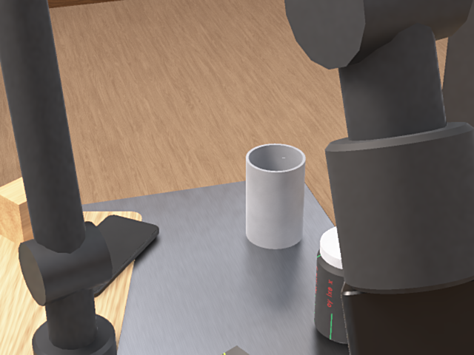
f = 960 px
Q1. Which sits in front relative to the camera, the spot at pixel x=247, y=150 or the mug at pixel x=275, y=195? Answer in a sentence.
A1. The mug at pixel x=275, y=195 is closest.

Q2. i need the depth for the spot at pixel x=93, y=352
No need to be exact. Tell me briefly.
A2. 36 in or so.

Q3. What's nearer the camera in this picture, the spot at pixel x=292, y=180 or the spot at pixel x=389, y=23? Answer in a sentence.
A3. The spot at pixel x=389, y=23 is nearer the lens.

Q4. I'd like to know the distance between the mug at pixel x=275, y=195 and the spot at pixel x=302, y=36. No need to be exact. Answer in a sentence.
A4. I get 25 in.

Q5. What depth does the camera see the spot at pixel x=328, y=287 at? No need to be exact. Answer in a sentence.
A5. The spot at pixel x=328, y=287 sits about 38 in away.

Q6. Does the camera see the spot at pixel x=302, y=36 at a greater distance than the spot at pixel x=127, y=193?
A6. no

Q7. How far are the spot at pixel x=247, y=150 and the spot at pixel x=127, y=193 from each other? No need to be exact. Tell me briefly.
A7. About 17 in, straight-line.

